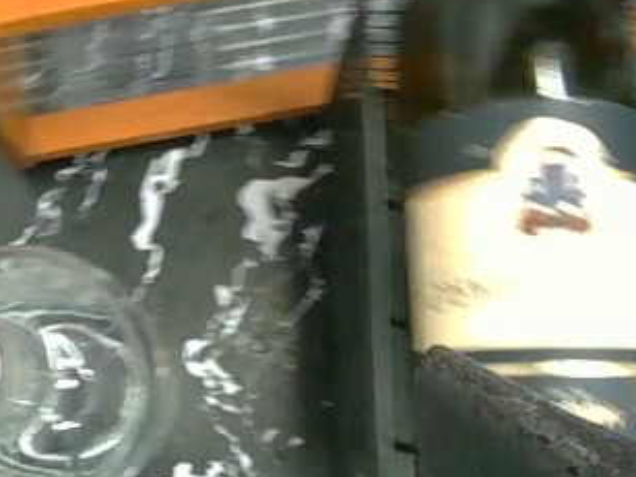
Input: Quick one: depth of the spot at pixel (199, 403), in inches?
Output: 16.2 inches
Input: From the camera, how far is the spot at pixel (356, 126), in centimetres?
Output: 32.0 centimetres
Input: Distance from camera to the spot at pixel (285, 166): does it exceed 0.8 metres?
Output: no
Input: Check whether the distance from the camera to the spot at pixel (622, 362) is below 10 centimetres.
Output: no
